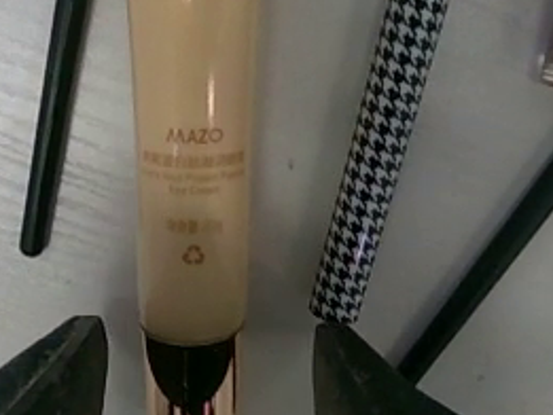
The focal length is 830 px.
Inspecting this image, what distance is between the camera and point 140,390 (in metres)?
0.159

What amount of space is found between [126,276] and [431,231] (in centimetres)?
5.6

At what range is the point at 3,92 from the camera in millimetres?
141

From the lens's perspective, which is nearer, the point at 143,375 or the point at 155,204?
the point at 155,204

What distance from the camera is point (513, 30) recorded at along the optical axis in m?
0.137

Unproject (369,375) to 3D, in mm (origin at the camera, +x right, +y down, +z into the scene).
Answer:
(13, 23, 112)

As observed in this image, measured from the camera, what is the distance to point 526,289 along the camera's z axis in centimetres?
15.2

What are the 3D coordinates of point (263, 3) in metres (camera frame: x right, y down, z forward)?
(-0.002, -0.033, 0.136)

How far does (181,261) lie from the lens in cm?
13.5

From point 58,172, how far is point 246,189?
0.113 feet

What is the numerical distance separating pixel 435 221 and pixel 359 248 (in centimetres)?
1.5

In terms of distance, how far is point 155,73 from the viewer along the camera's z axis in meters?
0.131

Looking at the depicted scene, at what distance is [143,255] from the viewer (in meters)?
0.138

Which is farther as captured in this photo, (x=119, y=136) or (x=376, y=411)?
(x=119, y=136)

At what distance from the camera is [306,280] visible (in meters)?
0.151

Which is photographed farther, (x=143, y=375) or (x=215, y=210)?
(x=143, y=375)

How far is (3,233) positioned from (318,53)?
0.214ft

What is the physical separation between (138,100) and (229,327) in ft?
0.134

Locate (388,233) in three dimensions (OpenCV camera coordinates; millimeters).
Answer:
(20, 5, 148)

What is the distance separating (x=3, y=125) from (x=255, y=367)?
6.4 cm

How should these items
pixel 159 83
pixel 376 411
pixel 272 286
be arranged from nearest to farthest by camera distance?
1. pixel 376 411
2. pixel 159 83
3. pixel 272 286

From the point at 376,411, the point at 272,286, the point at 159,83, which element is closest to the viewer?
the point at 376,411

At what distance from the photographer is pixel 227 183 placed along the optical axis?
0.440ft
